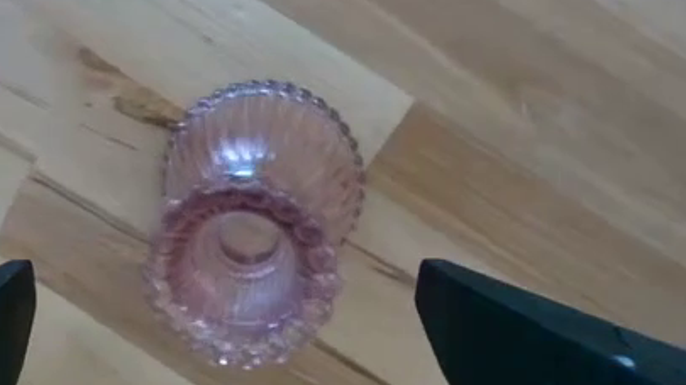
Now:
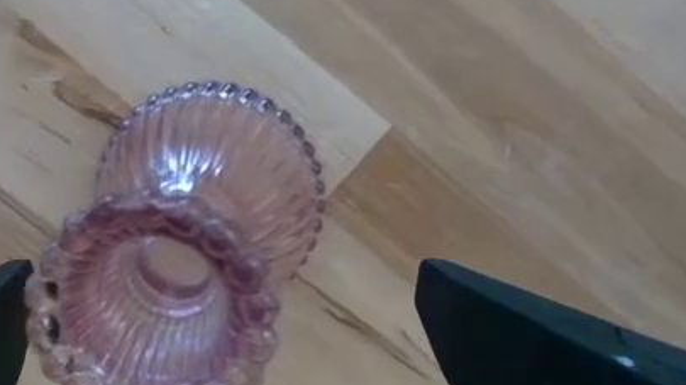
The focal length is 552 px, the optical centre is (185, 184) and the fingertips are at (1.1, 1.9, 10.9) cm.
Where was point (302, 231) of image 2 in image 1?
[347, 200]
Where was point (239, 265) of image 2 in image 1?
[304, 225]
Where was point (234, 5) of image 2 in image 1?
[265, 12]
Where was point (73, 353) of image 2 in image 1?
[181, 310]
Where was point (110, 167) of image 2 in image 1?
[175, 164]
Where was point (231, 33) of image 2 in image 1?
[264, 36]
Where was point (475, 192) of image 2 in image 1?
[497, 149]
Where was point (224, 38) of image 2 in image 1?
[259, 41]
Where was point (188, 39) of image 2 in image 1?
[227, 46]
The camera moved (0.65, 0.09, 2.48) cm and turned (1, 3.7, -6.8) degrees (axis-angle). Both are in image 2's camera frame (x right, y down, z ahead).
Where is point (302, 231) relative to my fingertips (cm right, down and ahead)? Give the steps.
In image 1: (347, 200)
Lens distortion: small
With the camera's turn undone = (347, 200) rotated by (-1, -3.7, 6.8) degrees = (306, 226)
Parallax in y = 226 − 231 = -5 px, too small to triangulate
Depth ≈ 15.5 cm
Right of the camera = (x − centre x) × depth / focal length = (302 − 185) × 15.5 / 552 = 3.3 cm
Down from the camera = (y − centre y) × depth / focal length = (231 − 184) × 15.5 / 552 = 1.3 cm
Offset = (right, down, depth) − fingertips = (3.3, 1.3, 15.5) − (1.1, 1.9, 10.9) = (2.2, -0.6, 4.6) cm
Between the fingers? no
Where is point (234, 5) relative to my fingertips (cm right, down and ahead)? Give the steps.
In image 1: (265, 12)
Lens distortion: small
With the camera's turn undone = (265, 12) rotated by (-1, -3.7, 6.8) degrees = (248, 32)
Parallax in y = 32 − 5 = 27 px
Pixels from centre = 32 − 184 = -152 px
Depth = (focal length × move down − pixels from centre × move ahead) / parallax = (552 × 0.09 − (-152) × 2.48) / 27 = (49.68 − (-376.96)) / 27 = 426.64 / 27 = 15.8 cm
Right of the camera = (x − centre x) × depth / focal length = (234 − 185) × 15.8 / 552 = 1.4 cm
Down from the camera = (y − centre y) × depth / focal length = (5 − 184) × 15.8 / 552 = -5.1 cm
Offset = (right, down, depth) − fingertips = (1.4, -5.1, 15.8) − (1.1, 1.9, 10.9) = (0.3, -7.0, 4.9) cm
Between the fingers? no
